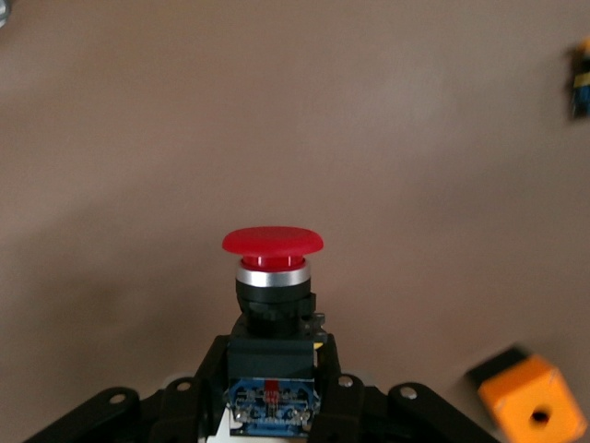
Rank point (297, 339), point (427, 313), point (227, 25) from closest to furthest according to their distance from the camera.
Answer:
point (297, 339) < point (227, 25) < point (427, 313)

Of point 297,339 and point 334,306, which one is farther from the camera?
point 334,306

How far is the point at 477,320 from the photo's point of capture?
0.42 m

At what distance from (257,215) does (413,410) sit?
32.0cm

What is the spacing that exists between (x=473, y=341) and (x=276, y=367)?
14.89 inches

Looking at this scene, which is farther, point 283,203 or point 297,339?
point 283,203

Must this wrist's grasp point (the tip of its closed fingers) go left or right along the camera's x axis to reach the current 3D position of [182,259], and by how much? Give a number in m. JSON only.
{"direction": "left", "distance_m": 0.120}

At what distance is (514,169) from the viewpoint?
404 millimetres

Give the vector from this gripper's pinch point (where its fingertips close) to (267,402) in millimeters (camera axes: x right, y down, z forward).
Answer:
(0, 9, -27)

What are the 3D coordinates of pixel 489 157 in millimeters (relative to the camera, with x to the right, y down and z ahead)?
(218, -74, 401)

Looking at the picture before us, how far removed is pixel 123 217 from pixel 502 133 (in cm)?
43.8

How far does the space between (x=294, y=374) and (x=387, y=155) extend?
314mm

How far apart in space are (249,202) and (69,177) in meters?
0.20

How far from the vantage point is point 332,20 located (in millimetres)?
380

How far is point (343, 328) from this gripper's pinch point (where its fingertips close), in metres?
0.28

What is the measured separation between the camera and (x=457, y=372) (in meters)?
0.43

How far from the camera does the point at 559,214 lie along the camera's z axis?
1.349ft

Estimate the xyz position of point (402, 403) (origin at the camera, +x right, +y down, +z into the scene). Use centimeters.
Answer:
(3.1, 5.2, 10.3)

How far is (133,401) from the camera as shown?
10.7 centimetres

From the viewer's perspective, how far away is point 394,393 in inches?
4.25

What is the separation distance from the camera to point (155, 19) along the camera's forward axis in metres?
0.38

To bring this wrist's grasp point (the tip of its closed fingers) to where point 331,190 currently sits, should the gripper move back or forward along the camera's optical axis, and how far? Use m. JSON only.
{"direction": "forward", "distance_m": 0.239}

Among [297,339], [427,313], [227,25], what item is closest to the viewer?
[297,339]

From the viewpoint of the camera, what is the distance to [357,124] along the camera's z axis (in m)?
0.40

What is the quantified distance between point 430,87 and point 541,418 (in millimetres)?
375

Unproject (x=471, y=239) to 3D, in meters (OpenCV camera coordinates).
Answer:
(0.203, 0.019, 0.413)

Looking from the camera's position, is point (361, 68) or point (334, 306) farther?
point (334, 306)
